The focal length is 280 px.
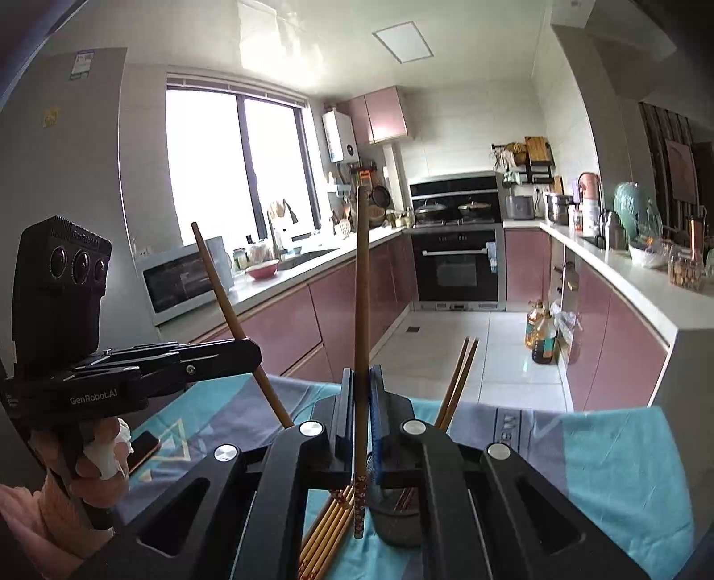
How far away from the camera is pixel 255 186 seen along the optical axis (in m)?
1.687

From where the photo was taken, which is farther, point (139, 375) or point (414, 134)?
point (414, 134)

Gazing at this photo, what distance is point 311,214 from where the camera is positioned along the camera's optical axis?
2.275 metres

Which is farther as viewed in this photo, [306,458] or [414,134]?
[414,134]

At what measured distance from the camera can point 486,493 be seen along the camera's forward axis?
0.053 meters

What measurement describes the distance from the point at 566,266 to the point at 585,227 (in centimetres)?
26.7

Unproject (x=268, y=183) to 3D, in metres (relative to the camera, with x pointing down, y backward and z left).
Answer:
(-0.932, -1.808, 0.676)

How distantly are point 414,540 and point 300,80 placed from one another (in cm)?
254.6

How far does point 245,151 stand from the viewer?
1.561 meters

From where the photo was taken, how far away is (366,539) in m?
0.207

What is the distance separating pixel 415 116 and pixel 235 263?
2204 millimetres

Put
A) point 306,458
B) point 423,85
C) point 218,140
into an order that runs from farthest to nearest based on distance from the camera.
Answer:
point 423,85
point 218,140
point 306,458

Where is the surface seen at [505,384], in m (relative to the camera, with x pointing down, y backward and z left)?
(0.418, -1.317, -0.807)

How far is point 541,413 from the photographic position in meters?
0.296

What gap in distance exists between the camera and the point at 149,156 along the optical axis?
0.889 m

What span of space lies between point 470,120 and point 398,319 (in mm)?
2018

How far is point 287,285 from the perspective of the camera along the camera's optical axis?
1100mm
